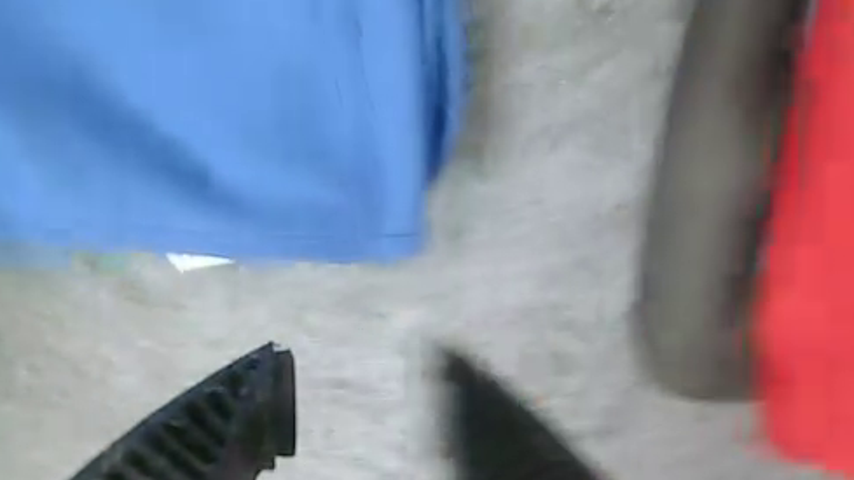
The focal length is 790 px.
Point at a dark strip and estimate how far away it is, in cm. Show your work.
Location: (718, 170)
Edge pixels: (668, 110), (779, 129)
Apparent size = √((779 - 668)² + (129 - 110)²) = 113 px
True size ≈ 2.3 cm
Depth = focal length · true size / apparent size = 790 · 2.3 / 113 = 16.1 cm
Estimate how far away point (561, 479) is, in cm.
10.1
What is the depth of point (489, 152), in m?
0.187
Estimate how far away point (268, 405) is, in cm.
12.3
